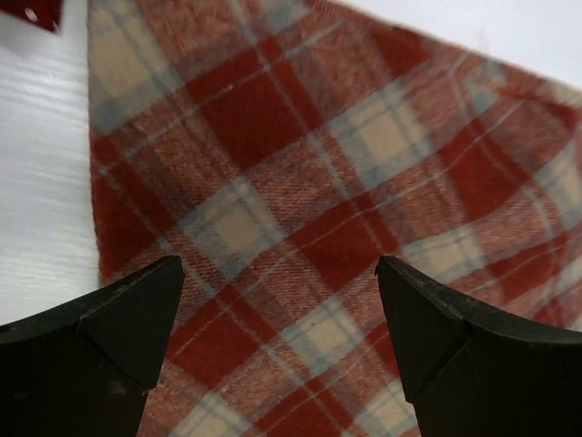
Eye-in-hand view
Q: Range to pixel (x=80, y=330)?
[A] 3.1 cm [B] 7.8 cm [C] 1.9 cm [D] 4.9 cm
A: B
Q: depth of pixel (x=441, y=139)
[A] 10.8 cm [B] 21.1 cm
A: B
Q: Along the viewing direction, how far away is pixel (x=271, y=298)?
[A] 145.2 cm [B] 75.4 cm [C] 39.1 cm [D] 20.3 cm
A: D
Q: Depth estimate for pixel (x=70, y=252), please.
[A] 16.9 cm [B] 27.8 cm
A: A
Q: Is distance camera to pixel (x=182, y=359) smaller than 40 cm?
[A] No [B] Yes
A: B
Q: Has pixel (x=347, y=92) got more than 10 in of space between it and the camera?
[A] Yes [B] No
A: B
